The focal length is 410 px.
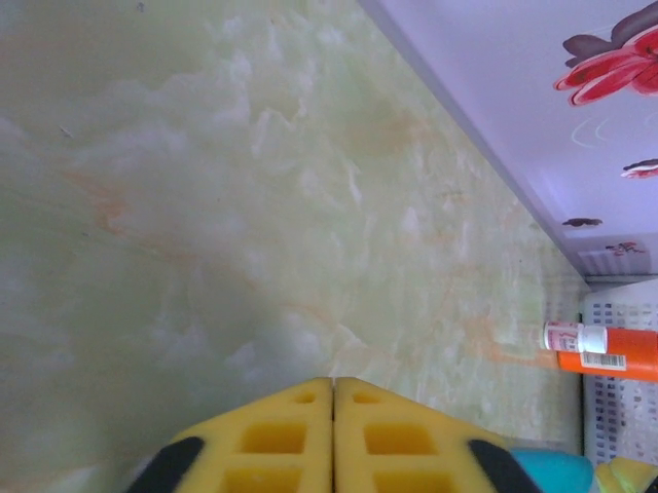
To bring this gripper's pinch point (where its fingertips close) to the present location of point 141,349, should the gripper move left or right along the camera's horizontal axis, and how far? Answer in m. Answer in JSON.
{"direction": "left", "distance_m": 0.048}

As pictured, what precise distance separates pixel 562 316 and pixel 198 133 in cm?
49.8

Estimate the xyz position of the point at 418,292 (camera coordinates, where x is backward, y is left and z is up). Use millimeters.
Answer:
(-211, -47, -24)

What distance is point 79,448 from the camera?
3.47 inches

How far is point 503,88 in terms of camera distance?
282 millimetres

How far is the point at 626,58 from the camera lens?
244 millimetres

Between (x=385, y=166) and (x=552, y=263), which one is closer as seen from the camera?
(x=385, y=166)

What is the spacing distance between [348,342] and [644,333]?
408 millimetres

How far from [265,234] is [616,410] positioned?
1.890 ft

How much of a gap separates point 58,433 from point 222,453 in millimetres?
49

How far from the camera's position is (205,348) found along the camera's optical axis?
0.372 feet

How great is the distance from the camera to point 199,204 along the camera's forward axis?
0.376 feet

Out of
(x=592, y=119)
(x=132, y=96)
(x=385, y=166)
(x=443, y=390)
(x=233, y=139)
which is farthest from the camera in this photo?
(x=592, y=119)

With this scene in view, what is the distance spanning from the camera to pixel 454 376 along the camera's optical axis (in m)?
0.240

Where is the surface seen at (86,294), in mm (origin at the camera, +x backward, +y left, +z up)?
(-91, 55, -11)

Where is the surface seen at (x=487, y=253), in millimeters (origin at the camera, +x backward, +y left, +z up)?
(-294, -116, -5)

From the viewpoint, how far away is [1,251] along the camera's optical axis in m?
0.080

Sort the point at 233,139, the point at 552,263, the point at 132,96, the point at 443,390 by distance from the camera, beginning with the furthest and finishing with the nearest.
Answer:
the point at 552,263 → the point at 443,390 → the point at 233,139 → the point at 132,96

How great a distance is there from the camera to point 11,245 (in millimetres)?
81

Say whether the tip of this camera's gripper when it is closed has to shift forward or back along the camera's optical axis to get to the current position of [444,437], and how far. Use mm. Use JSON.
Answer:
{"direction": "back", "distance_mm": 31}

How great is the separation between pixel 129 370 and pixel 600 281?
32.44 inches

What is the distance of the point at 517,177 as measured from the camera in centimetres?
36.9

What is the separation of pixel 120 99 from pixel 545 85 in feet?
0.906

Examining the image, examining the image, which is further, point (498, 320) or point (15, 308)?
point (498, 320)

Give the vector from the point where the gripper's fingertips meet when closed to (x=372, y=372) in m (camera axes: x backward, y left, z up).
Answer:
(-0.080, -0.018, -0.025)

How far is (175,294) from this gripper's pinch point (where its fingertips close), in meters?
0.047

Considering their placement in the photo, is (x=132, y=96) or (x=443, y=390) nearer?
(x=132, y=96)
